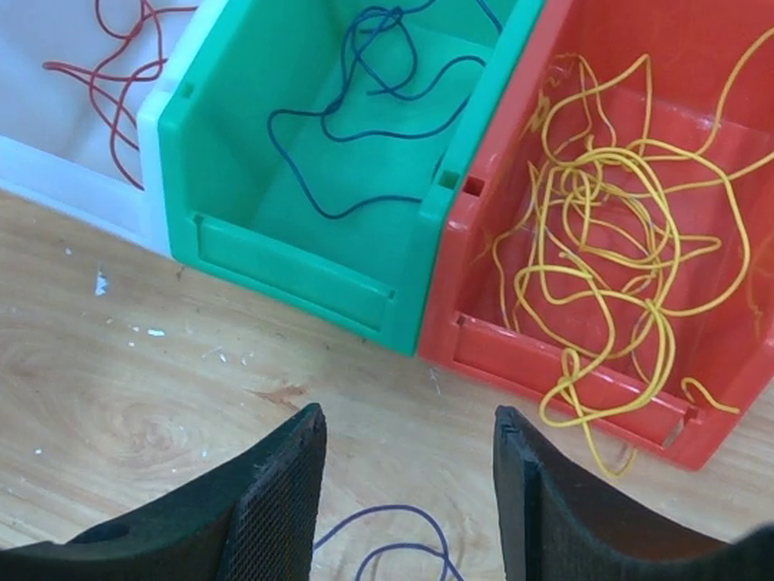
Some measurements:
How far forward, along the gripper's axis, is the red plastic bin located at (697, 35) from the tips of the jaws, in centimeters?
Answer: 18.2 centimeters.
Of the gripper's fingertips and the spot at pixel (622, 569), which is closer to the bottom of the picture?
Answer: The spot at pixel (622, 569).
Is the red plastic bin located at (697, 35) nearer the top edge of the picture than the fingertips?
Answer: Yes.
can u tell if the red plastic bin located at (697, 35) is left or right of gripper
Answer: Right.
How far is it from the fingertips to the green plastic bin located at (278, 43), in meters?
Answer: 0.207 meters.
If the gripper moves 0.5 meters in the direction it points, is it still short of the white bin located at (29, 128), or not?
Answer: No.
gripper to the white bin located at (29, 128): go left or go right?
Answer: Left.
